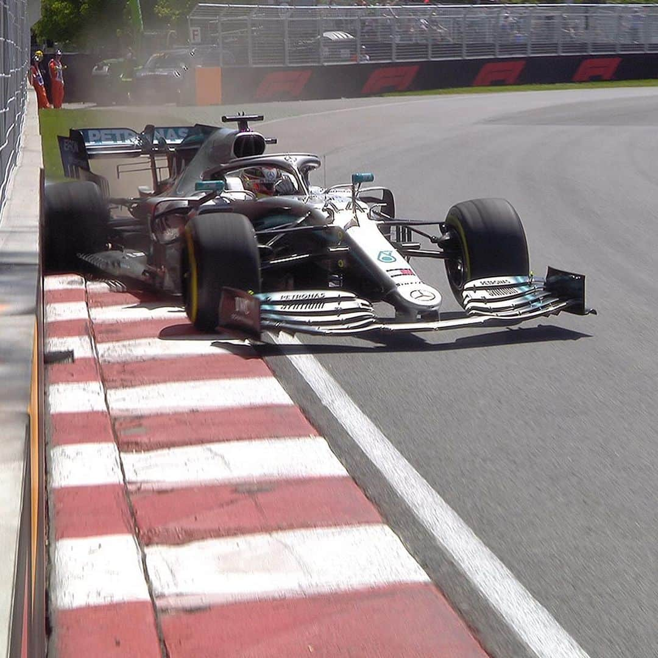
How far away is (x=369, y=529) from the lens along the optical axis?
3.84 metres

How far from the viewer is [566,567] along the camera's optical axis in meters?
3.56

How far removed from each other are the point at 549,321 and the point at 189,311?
207 cm

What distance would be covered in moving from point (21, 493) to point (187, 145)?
7.27 meters

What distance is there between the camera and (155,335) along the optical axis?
6.57 metres

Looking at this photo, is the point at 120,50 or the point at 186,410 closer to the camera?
the point at 186,410

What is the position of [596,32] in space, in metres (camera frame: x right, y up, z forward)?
(8.34, 9.26, 36.94)

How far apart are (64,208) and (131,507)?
4726 millimetres

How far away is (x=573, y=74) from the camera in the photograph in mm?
36062

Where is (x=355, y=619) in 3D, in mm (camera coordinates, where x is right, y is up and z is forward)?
(72, -793, 3230)

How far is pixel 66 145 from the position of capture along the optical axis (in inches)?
400

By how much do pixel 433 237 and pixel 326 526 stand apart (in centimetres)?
367

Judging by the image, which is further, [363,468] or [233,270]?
[233,270]

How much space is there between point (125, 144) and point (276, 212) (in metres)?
3.19

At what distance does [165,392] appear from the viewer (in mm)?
5402

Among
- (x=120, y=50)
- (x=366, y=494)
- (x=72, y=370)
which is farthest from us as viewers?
(x=120, y=50)

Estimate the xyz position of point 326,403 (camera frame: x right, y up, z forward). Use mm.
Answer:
(-10, -332, 5297)

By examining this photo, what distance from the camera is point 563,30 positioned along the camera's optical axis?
119 feet

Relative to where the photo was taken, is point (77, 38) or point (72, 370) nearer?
point (72, 370)

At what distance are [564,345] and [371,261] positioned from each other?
44.6 inches

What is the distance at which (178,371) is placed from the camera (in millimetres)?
5754

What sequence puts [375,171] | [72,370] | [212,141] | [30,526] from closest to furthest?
[30,526]
[72,370]
[212,141]
[375,171]

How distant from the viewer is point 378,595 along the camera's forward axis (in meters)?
3.38
